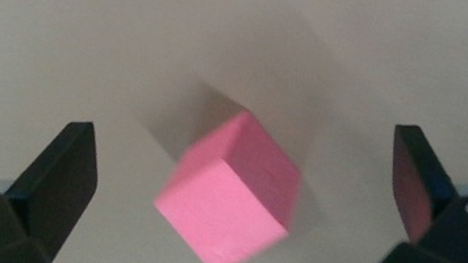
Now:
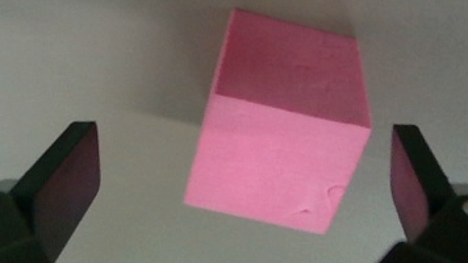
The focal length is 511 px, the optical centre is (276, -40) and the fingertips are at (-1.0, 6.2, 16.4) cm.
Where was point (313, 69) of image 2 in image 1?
[273, 177]
